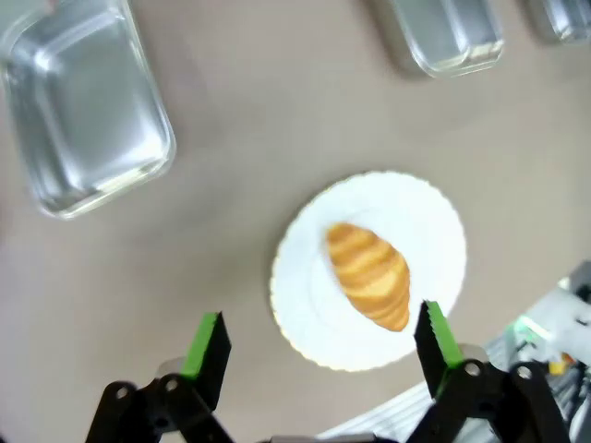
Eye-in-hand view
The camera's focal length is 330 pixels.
i need the depth for the golden-brown croissant at (x=369, y=274)
Give it in mm. Just the number. -> 299
What's the camera depth reading for the round white plate at (x=305, y=305) in mm? Just the number. -> 326
I want to know how far point (x=54, y=208) is from the camera. Give it in mm. Just the number. -> 220
How far does the camera sit from point (x=295, y=249) in mm? Just the number. -> 311
Estimate the distance from the camera to point (x=242, y=78). Give it in mm. Just the number. -> 281
Point (x=97, y=359) and point (x=514, y=196): which of them is farther from the lens? -> point (x=514, y=196)
